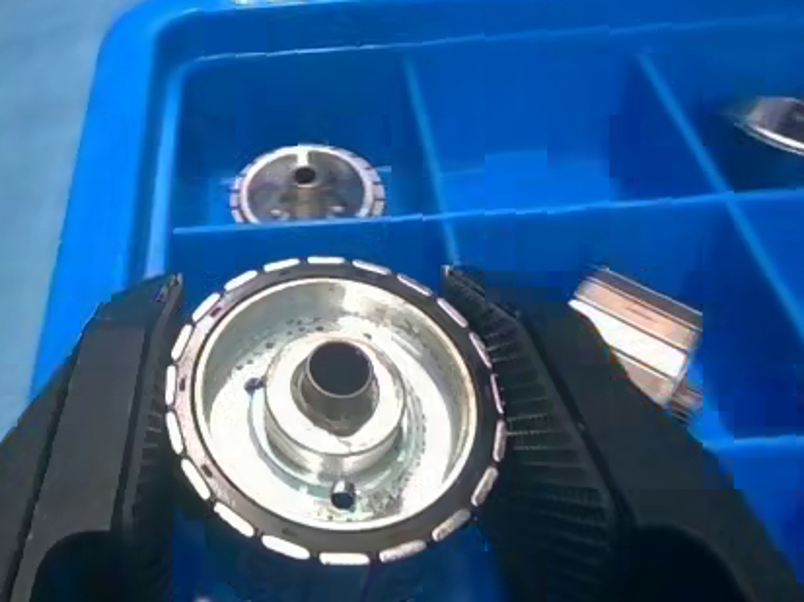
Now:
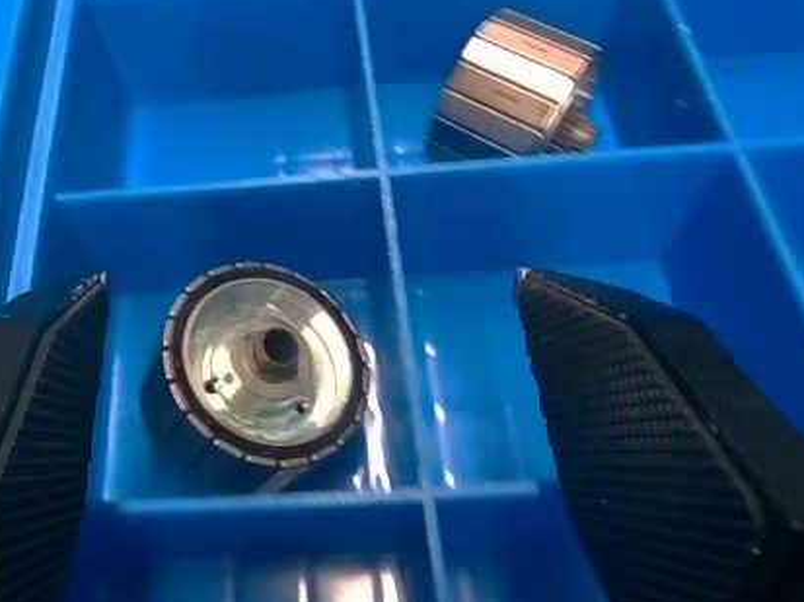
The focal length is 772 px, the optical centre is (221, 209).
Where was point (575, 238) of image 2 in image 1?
hidden
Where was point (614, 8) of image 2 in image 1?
[699, 259]
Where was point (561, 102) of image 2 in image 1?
[674, 375]
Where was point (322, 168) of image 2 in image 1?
hidden
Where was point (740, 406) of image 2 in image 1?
on the gripper
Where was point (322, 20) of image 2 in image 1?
[408, 261]
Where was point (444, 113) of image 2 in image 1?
hidden
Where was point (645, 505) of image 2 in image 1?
on the gripper
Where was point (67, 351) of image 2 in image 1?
on the gripper
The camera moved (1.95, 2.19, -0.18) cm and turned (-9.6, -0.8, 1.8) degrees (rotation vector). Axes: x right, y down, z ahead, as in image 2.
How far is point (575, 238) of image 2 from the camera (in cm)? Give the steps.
In image 1: hidden, so can't triangulate
Depth ≈ 13.6 cm
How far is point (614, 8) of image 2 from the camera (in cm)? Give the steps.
In image 1: (699, 259)
Lens distortion: small
Corrected for the turn = (699, 259) rotated by (9.6, 0.8, -1.8) degrees = (716, 114)
Shift in y = 114 - 8 = 106 px
Pixels from centre = 114 - 209 = -95 px
Depth = (focal length · move down - pixels from centre · move ahead) / shift = (772 · 2.19 - (-95) · (-0.18)) / 106 = (1690.68 - 17.1) / 106 = 1673.58 / 106 = 15.8 cm
